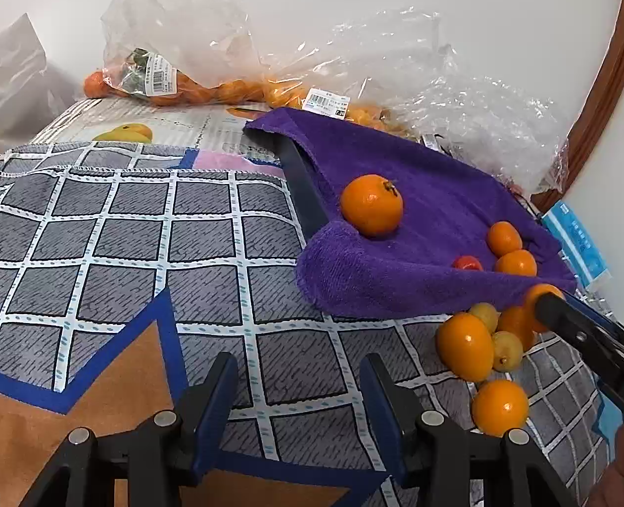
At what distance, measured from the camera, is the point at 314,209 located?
0.192 meters

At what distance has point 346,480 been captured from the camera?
9.4 cm

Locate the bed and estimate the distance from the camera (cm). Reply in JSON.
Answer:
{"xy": [82, 246], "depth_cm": 13.0}

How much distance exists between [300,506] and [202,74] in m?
0.348

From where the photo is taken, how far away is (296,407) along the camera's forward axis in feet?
0.370

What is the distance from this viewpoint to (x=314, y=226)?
19.0cm

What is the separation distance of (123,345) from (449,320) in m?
0.166

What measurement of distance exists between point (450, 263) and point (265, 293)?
0.157 meters

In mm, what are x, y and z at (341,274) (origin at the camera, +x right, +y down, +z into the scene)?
(13, 10, 140)

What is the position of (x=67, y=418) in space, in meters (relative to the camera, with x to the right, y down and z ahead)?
(-0.091, 0.059, 0.072)

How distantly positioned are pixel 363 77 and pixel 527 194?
41.6 centimetres

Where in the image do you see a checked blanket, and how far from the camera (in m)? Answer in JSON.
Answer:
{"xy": [117, 246], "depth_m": 0.138}

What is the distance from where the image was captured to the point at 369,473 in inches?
3.86

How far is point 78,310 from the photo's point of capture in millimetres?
105

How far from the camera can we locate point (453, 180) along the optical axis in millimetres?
366

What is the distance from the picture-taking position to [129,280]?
12.8cm

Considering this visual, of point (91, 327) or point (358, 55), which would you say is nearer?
point (91, 327)

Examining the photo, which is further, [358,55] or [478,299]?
[358,55]
